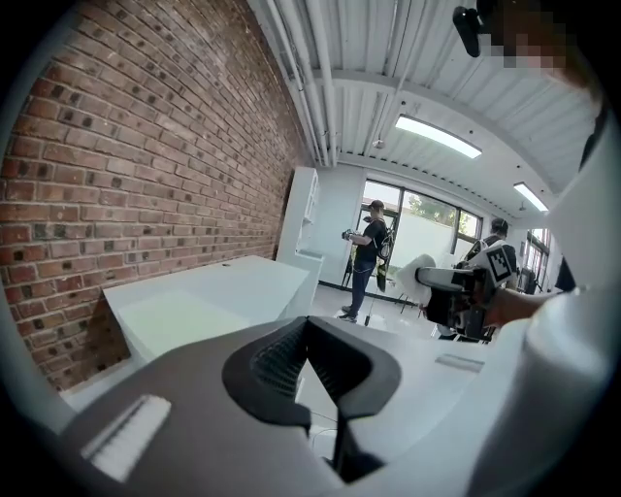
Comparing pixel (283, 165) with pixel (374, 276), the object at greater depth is pixel (374, 276).
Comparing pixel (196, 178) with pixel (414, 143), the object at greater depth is pixel (414, 143).
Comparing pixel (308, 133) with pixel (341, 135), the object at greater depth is pixel (341, 135).
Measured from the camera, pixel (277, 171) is one hundred forty-seven centimetres away.
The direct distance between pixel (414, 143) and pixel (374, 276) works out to two hundred sixty-six centimetres.
